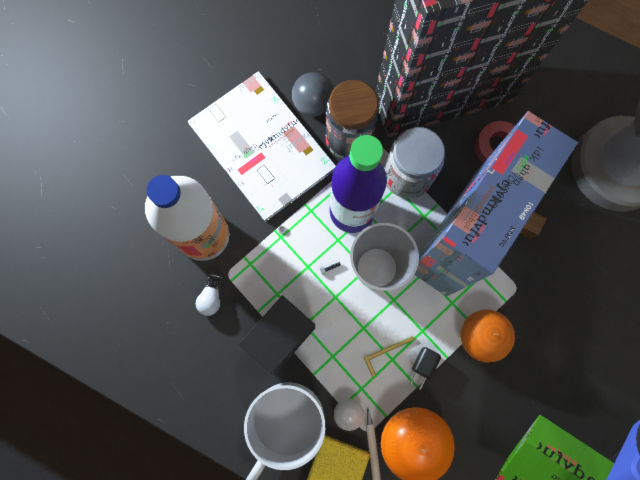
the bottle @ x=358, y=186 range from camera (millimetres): 611
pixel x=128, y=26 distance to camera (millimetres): 835
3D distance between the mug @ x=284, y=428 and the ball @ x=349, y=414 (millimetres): 87
